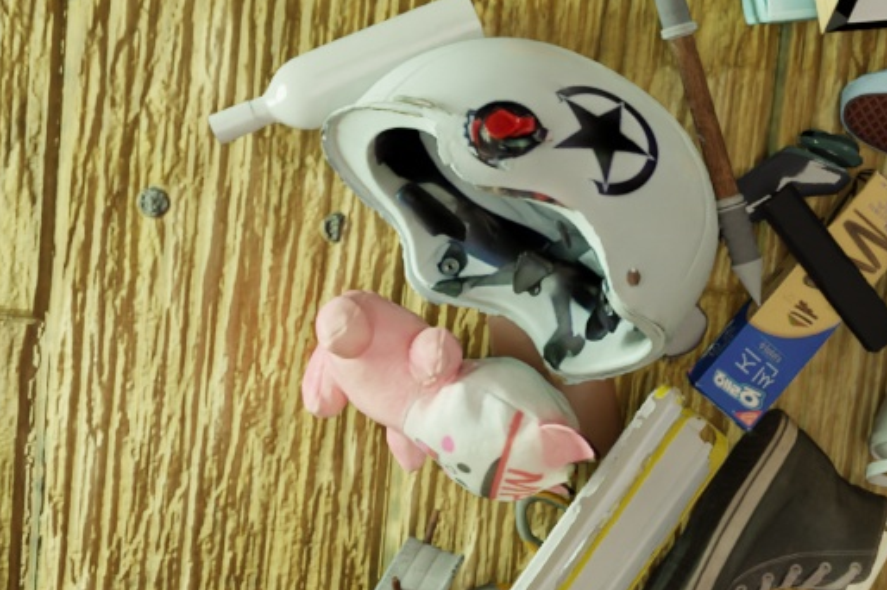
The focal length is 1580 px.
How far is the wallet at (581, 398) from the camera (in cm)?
116.1
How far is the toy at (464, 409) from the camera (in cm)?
110.0
